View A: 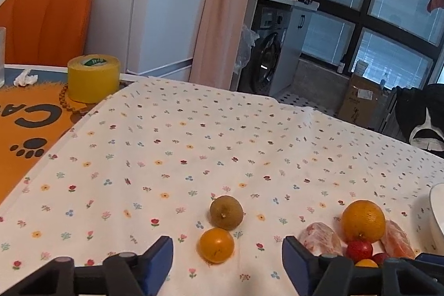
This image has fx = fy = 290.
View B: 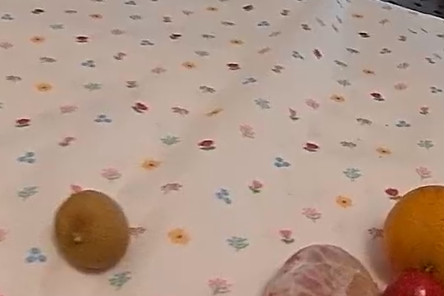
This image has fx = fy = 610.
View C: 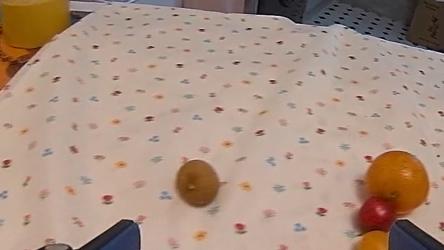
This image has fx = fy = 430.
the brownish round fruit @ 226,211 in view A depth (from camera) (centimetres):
22.9
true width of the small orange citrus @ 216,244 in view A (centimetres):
2.7
